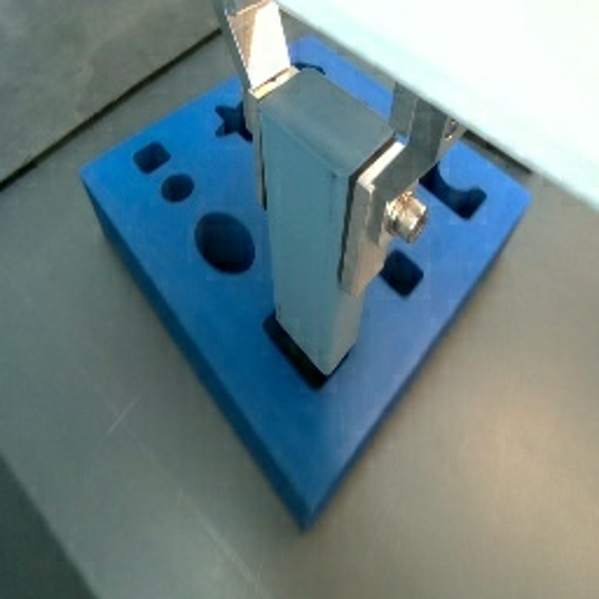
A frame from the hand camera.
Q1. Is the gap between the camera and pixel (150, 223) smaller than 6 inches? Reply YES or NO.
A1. NO

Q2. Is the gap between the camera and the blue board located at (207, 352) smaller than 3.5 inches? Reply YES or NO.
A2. NO

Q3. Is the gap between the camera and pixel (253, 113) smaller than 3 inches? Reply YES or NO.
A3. NO

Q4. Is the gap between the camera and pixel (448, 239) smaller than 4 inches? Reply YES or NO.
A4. NO

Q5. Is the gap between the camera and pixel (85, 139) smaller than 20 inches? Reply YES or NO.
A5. YES

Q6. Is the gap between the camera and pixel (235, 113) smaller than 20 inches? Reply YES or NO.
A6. YES

